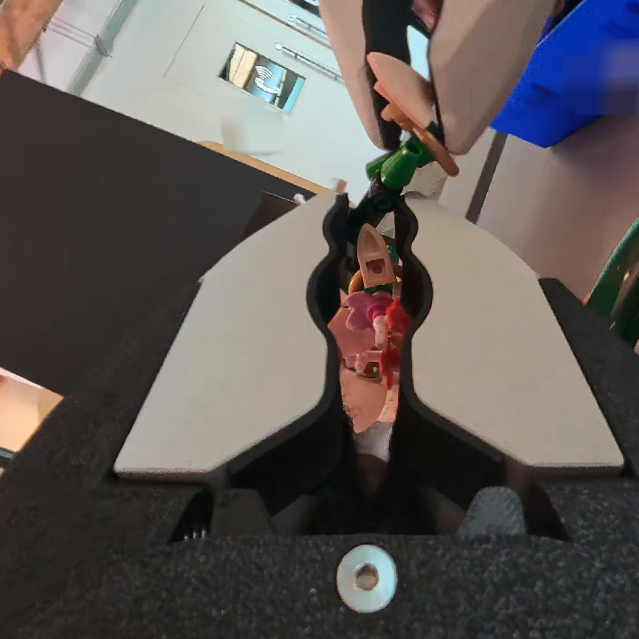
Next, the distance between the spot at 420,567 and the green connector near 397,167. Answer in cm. Estimated: 8.4 cm.
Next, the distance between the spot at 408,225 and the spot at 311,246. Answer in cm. Estimated: 2.3 cm.
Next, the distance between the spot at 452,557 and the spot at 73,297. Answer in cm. Estimated: 55.2 cm.
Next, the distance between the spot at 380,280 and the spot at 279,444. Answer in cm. Estimated: 6.3 cm.
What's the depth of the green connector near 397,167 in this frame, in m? Roughly 0.112 m from the viewpoint.
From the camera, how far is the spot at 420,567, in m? I'd say 0.055 m.
